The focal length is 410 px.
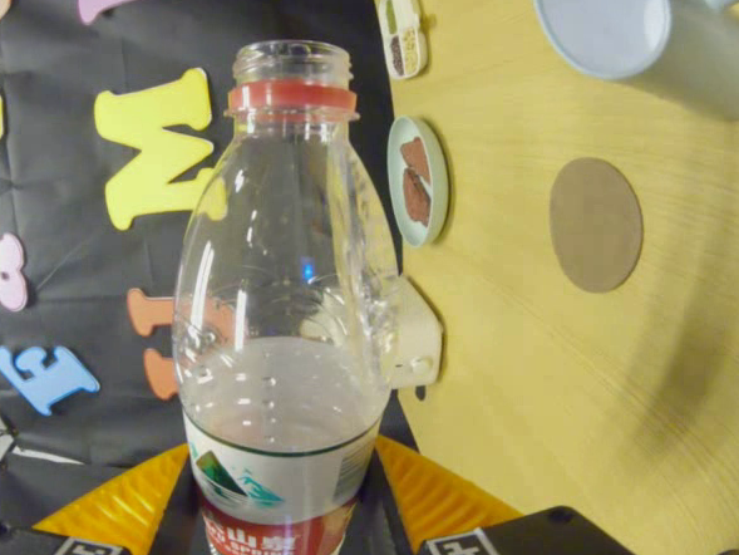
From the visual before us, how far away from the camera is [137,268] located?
786mm

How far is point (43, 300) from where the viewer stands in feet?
2.610

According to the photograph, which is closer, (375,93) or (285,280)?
(285,280)

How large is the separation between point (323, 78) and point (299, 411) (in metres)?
0.089

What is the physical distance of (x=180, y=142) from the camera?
0.705m

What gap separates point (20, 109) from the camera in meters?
0.622

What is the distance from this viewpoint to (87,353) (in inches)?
33.57

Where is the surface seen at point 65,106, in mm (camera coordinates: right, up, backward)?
(-635, 447, -643)

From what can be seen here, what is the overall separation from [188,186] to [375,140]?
1.248 ft

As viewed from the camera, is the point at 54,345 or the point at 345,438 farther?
the point at 54,345

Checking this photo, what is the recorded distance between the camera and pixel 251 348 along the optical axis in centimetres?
8.6

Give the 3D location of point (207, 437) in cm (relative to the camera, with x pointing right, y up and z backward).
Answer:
(-3.9, -4.7, -9.0)

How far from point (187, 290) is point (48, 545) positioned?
0.078 meters

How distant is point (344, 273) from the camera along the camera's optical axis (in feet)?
0.295

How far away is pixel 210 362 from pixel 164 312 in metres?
0.833

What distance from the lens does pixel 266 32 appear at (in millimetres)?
641

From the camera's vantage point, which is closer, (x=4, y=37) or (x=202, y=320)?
(x=202, y=320)
